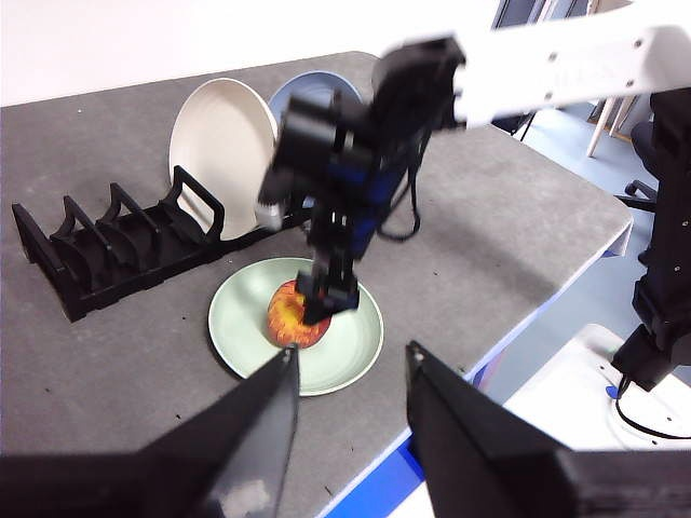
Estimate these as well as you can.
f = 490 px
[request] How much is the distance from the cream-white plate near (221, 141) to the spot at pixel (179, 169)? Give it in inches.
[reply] 3 in
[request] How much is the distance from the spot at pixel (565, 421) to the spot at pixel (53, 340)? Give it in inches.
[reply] 22 in
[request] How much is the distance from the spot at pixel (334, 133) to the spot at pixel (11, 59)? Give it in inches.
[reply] 26 in
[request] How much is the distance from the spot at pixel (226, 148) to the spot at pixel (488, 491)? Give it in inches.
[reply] 25 in
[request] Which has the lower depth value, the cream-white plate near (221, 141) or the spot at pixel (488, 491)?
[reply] The spot at pixel (488, 491)
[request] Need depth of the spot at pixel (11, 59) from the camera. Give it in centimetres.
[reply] 75 cm
